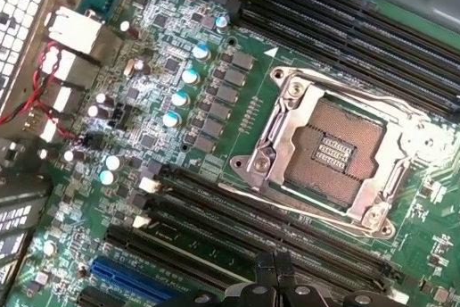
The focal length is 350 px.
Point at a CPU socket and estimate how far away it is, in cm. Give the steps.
Pixel: (338, 145)
Endpoints: (308, 211), (359, 89)
Span in pixels = √((359 - 308)² + (211 - 89)²) = 132 px
Physical span ≈ 7.5 cm
Depth = focal length · physical span / span in pixels = 350 · 7.5 / 132 = 19.9 cm
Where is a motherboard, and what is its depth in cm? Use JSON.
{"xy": [231, 139], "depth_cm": 20.3}
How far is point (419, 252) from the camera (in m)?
0.201
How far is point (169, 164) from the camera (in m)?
0.204
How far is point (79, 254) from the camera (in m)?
0.209
